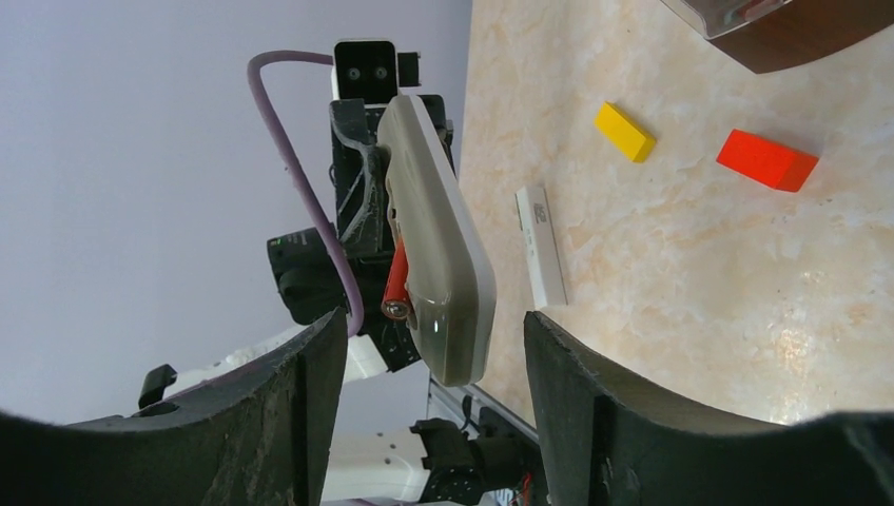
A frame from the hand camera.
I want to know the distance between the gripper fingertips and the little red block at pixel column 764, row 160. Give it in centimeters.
27.7 cm
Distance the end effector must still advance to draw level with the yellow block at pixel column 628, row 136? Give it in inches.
11.0 in
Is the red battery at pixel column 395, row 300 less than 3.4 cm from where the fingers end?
Yes
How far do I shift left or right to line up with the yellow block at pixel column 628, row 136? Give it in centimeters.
Right: 17.5 cm
